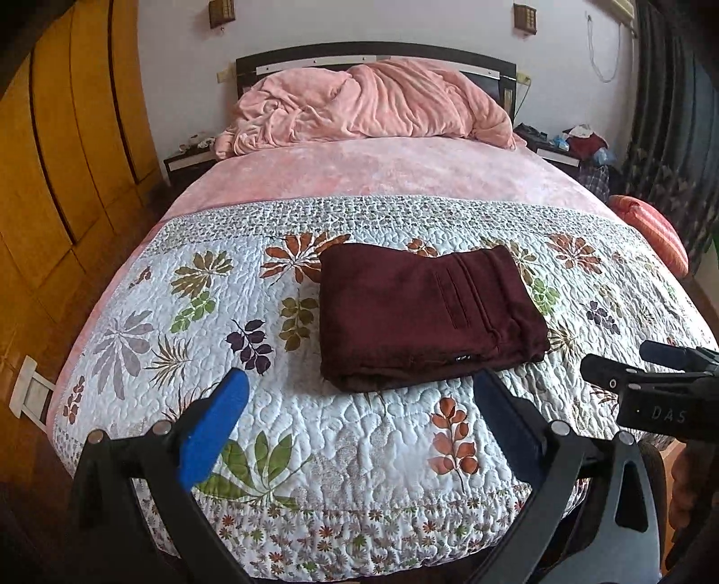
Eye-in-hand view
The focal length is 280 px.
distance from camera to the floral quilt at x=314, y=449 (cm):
26.2
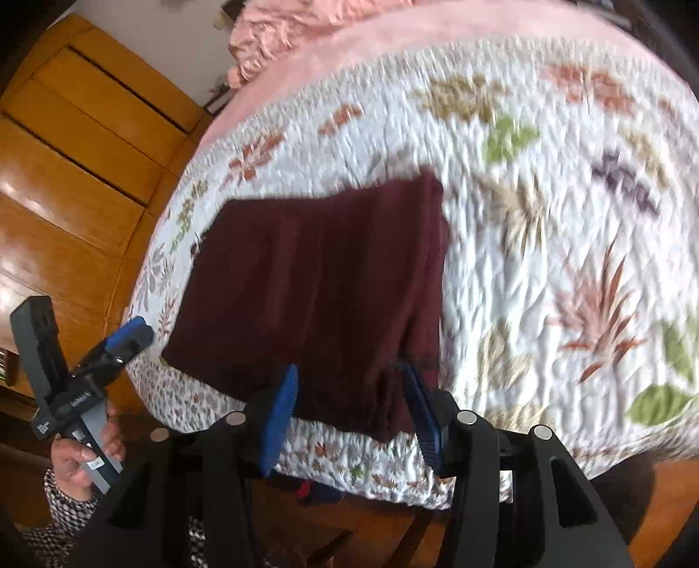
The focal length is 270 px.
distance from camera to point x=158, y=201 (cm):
144.7
